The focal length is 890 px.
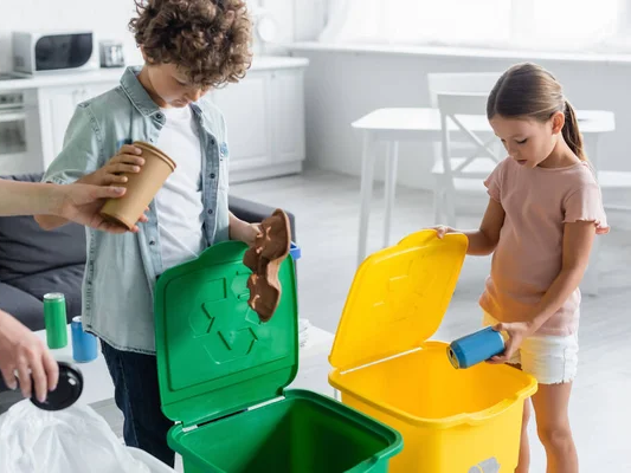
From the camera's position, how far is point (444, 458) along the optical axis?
1548 mm

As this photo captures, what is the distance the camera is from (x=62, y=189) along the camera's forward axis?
1396mm

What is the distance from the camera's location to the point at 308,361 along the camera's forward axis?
10.2 feet

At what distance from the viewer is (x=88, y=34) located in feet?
16.9

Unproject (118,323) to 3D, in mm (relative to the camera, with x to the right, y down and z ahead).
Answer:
(-347, 153, 1564)

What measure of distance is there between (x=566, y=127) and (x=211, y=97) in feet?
13.6

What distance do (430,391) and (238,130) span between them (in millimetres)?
4243

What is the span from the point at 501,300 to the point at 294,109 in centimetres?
456

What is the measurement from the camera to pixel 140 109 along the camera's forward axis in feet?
5.00

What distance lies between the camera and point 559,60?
4.71 metres

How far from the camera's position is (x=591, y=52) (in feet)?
15.8

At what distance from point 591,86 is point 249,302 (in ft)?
12.1

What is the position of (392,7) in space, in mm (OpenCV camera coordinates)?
(507, -1511, 5881)

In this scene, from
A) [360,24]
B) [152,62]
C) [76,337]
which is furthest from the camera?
[360,24]

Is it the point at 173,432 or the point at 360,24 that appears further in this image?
the point at 360,24

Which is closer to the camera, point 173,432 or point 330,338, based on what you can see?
point 173,432

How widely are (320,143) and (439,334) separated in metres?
3.37

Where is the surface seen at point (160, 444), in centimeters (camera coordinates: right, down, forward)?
(-29, 39, 168)

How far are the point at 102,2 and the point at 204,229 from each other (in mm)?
4354

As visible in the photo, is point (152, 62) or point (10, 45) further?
point (10, 45)

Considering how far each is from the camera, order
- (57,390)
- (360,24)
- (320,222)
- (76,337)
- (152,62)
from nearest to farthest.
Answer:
1. (57,390)
2. (152,62)
3. (76,337)
4. (320,222)
5. (360,24)

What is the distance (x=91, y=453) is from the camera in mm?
1457

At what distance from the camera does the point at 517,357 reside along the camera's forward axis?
183 cm
